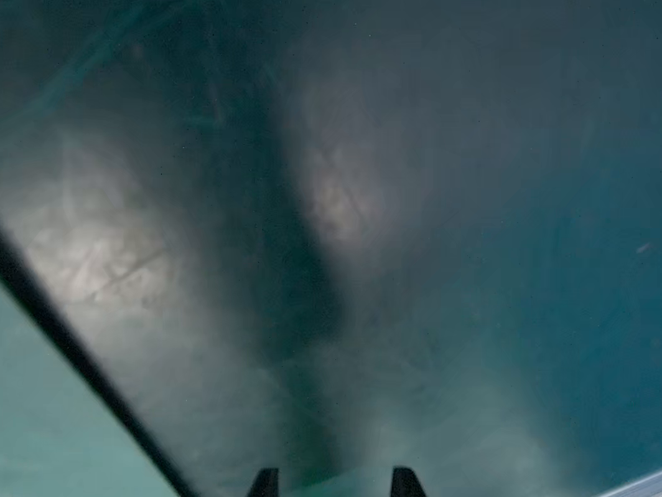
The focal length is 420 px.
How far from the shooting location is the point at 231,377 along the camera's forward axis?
11.4 centimetres

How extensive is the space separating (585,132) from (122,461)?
0.488 feet

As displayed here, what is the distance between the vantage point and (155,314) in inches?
3.67

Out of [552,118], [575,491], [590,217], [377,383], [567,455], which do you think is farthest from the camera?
[575,491]

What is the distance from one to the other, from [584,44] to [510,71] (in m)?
0.02

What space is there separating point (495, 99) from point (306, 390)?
0.09 metres

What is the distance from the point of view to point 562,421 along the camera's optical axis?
0.20 meters

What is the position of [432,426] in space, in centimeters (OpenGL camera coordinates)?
(4.1, -6.6, -16.7)

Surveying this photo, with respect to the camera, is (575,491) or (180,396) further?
(575,491)

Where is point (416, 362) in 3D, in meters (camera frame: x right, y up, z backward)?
(0.028, -0.034, -0.136)

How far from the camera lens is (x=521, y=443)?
0.20m

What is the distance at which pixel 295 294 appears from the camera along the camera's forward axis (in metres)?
0.10

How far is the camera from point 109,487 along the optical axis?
127 millimetres

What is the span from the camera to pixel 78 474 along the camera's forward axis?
0.12m

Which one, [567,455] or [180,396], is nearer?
[180,396]

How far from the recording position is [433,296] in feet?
0.39

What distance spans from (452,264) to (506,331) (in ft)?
0.14

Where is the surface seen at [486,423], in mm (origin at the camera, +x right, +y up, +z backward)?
(67, -70, -180)

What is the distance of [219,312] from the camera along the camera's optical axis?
3.88 inches

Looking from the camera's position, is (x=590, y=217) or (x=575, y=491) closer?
(x=590, y=217)

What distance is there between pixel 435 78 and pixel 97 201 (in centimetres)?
6.6

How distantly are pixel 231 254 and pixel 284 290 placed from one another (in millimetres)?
17

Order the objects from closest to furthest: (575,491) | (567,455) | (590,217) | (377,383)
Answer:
(590,217) < (377,383) < (567,455) < (575,491)
